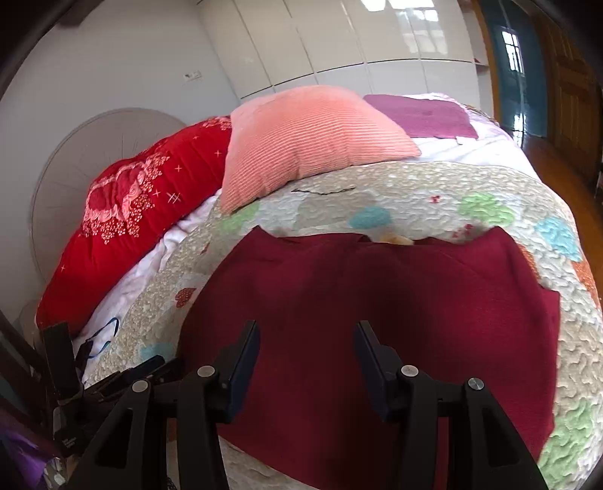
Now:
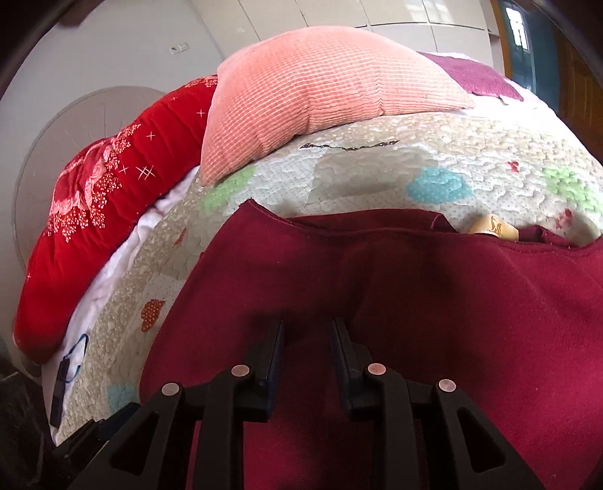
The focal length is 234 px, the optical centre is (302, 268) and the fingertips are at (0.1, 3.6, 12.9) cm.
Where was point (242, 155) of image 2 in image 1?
[251, 194]
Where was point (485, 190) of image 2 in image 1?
[402, 218]
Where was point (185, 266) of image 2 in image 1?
[211, 267]
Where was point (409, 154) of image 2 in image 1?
[359, 197]
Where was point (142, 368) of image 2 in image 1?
[177, 330]
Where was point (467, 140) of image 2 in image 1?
[406, 183]
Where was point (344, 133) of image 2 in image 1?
[321, 181]
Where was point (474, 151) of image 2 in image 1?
[408, 191]
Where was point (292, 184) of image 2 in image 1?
[283, 217]
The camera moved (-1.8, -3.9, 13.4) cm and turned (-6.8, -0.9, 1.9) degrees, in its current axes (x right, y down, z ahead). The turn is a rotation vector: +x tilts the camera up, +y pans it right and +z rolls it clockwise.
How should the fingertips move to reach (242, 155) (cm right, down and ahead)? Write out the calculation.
Same point in image 1: (251, 194)
Lens distortion: too large to triangulate
Estimated depth ≈ 27.8 cm
Right of the camera ≈ -8.0 cm
Down from the camera ≈ -15.0 cm
Offset = (right, down, depth) - fingertips = (-8.0, -15.0, 27.8) - (0.1, 3.6, 12.9) = (-8.1, -18.6, 14.9) cm
Would closing now pinch that exact spot? no
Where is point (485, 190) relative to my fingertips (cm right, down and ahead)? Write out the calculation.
Same point in image 1: (402, 218)
Lens distortion: too large to triangulate
Estimated depth ≈ 14.6 cm
Right of the camera ≈ 15.7 cm
Down from the camera ≈ -6.7 cm
Offset = (right, down, depth) - fingertips = (15.7, -6.7, 14.6) - (0.1, 3.6, 12.9) = (15.6, -10.3, 1.7) cm
Would closing now pinch that exact spot? no
